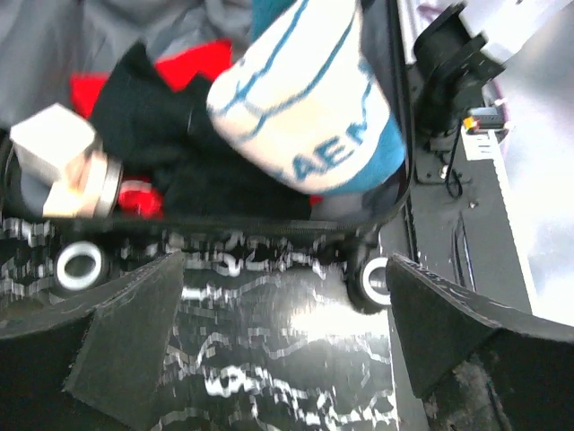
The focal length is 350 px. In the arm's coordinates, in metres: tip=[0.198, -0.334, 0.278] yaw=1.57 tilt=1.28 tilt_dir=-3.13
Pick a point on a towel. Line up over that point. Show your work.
Towel: pixel (300, 105)
Going straight down, the gripper lands at: (294, 331)
Error right in the picture: about 0.008 m
Error up in the picture: about 0.104 m
Picture right, in the arm's axes = (cos(yaw), sin(yaw)) = (cos(1.57), sin(1.57)) = (0.001, 1.000)
Picture up, in the arm's axes = (-sin(yaw), cos(yaw)) = (-1.000, 0.001)
Move = error right * picture right + error up * picture up = 0.008 * (0.001, 1.000) + 0.104 * (-1.000, 0.001) = (-0.104, 0.008) m
Goal = tip + move = (0.198, -0.334) + (-0.104, 0.008) = (0.094, -0.326) m
Length of the move = sqrt((-0.104)^2 + 0.008^2) = 0.104 m
Lined up already (within 0.02 m)? 0.104 >= 0.02, so no
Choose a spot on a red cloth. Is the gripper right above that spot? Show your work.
Red cloth: pixel (208, 58)
Going straight down, the gripper lands at: (294, 331)
Error right in the picture: about -0.119 m
Error up in the picture: about 0.358 m
Picture right, in the arm's axes = (cos(yaw), sin(yaw)) = (cos(1.57), sin(1.57)) = (0.001, 1.000)
Picture up, in the arm's axes = (-sin(yaw), cos(yaw)) = (-1.000, 0.001)
Move = error right * picture right + error up * picture up = -0.119 * (0.001, 1.000) + 0.358 * (-1.000, 0.001) = (-0.358, -0.119) m
Goal = tip + move = (0.198, -0.334) + (-0.358, -0.119) = (-0.160, -0.453) m
Length of the move = sqrt((-0.358)^2 + (-0.119)^2) = 0.377 m
Lined up (within 0.02 m)? 0.377 >= 0.02, so no
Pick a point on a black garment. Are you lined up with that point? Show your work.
Black garment: pixel (156, 129)
Going straight down, the gripper lands at: (294, 331)
Error right in the picture: about -0.130 m
Error up in the picture: about 0.170 m
Picture right, in the arm's axes = (cos(yaw), sin(yaw)) = (cos(1.57), sin(1.57)) = (0.001, 1.000)
Picture up, in the arm's axes = (-sin(yaw), cos(yaw)) = (-1.000, 0.001)
Move = error right * picture right + error up * picture up = -0.130 * (0.001, 1.000) + 0.170 * (-1.000, 0.001) = (-0.170, -0.130) m
Goal = tip + move = (0.198, -0.334) + (-0.170, -0.130) = (0.028, -0.464) m
Length of the move = sqrt((-0.170)^2 + (-0.130)^2) = 0.214 m
Lined up (within 0.02 m)? 0.214 >= 0.02, so no
